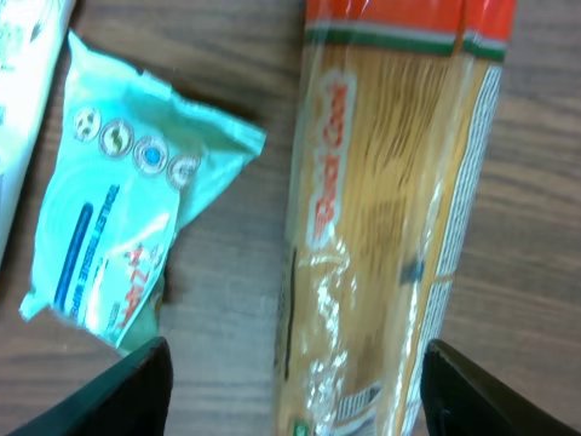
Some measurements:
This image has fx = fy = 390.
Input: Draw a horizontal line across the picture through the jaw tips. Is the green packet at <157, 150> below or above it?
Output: The green packet at <157, 150> appears above the jaw tips in the picture.
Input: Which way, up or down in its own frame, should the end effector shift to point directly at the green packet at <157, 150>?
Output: In the gripper's frame, pointing straight at the green packet at <157, 150> requires the gripper to move up.
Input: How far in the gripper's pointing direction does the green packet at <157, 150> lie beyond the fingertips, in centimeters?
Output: Measured along the approach axis, the fingertips are short of the green packet at <157, 150> by 6.8 centimeters.
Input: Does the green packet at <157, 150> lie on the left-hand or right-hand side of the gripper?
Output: To bring the tool in line with the green packet at <157, 150>, nudge it left.
